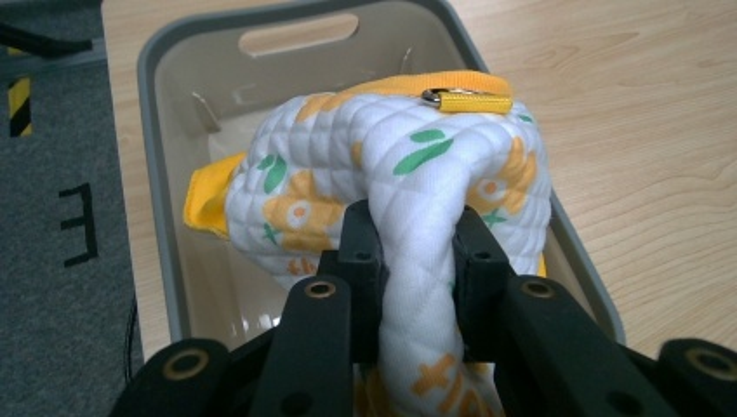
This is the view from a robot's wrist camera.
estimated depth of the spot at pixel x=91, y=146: 38in.
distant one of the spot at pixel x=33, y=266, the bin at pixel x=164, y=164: The spot at pixel x=33, y=266.
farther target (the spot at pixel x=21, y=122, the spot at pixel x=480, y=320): The spot at pixel x=21, y=122.
